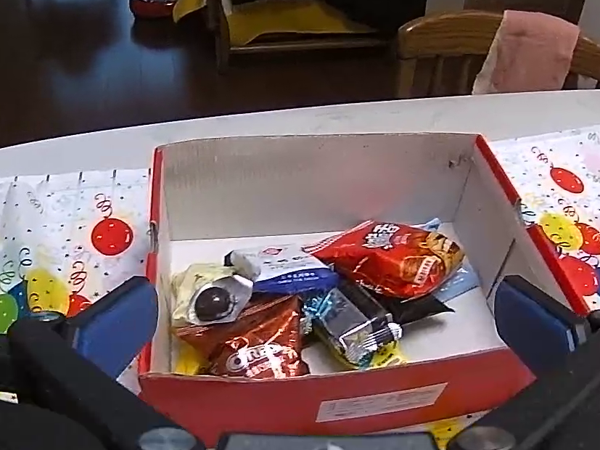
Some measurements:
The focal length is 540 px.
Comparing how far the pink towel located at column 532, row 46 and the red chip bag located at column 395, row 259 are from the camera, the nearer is the red chip bag.
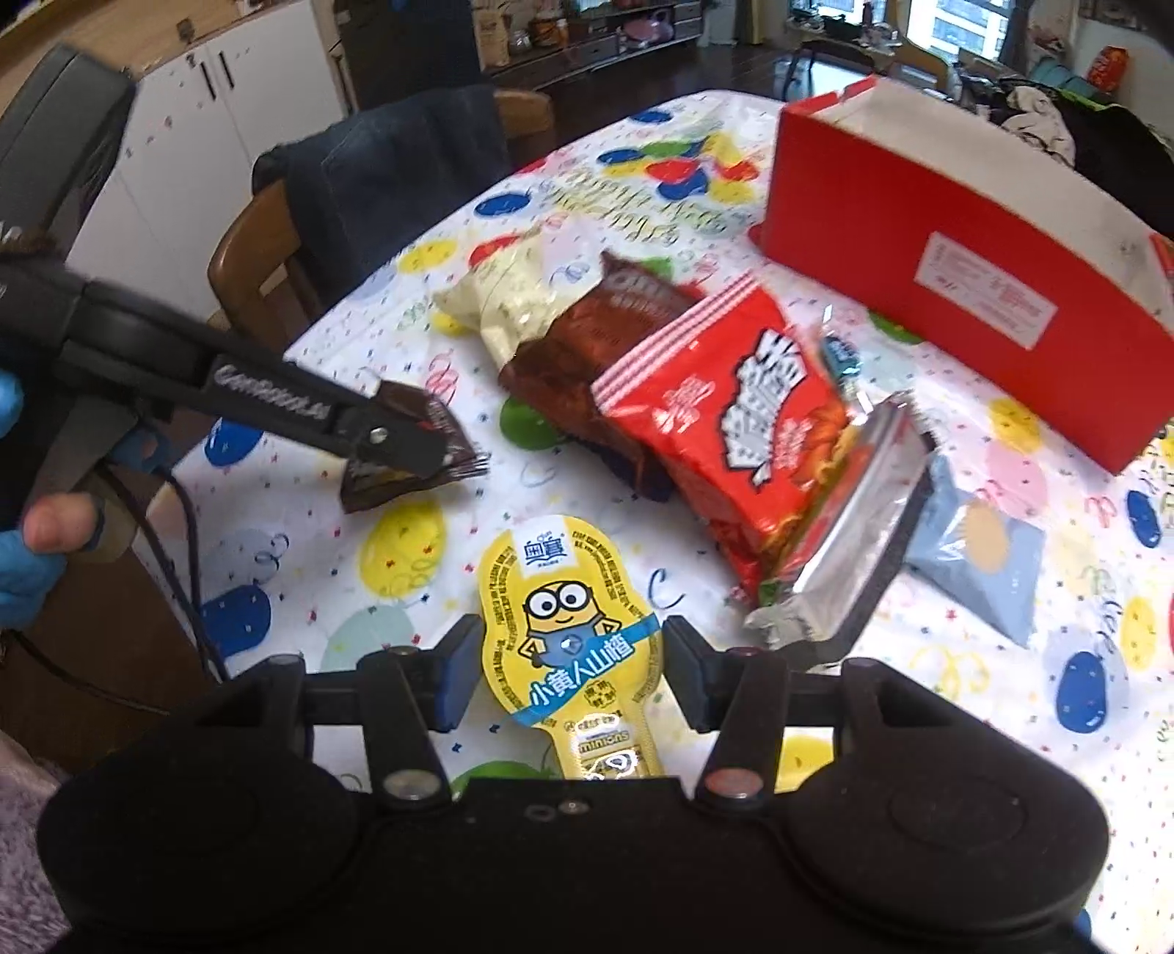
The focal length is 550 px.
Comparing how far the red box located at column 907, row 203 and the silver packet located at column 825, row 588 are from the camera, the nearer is the silver packet.
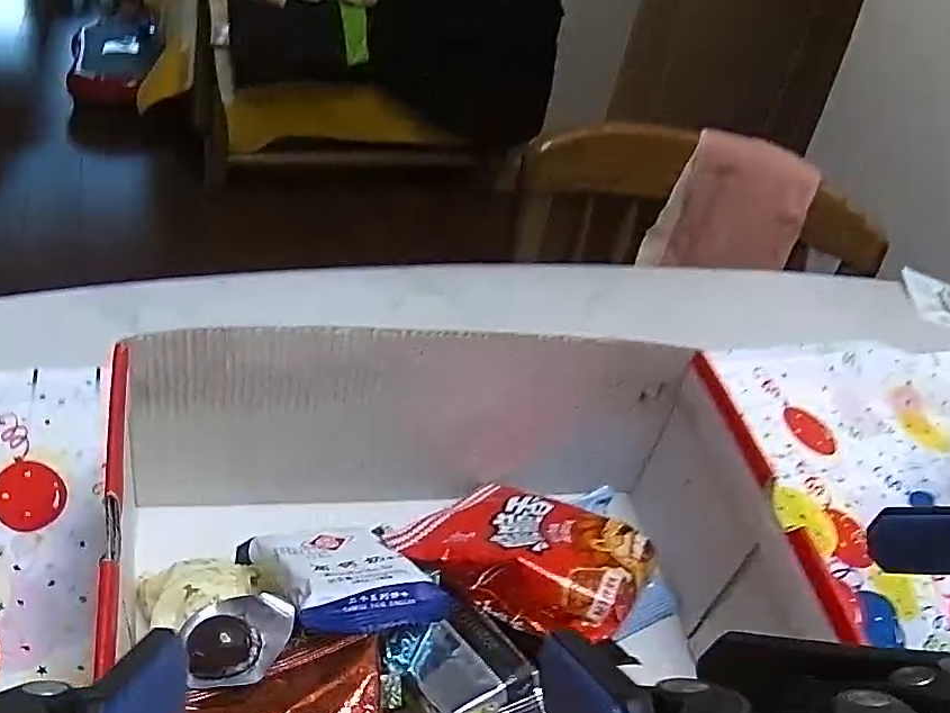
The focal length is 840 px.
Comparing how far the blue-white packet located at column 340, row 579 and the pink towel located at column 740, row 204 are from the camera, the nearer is the blue-white packet.
